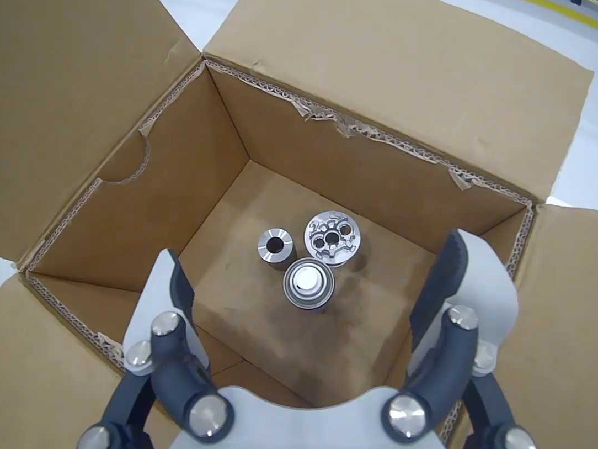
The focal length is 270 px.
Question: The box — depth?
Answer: about 20.1 centimetres

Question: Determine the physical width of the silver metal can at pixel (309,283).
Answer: about 4.9 centimetres

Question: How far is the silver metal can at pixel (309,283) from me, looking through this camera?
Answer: about 25.6 centimetres

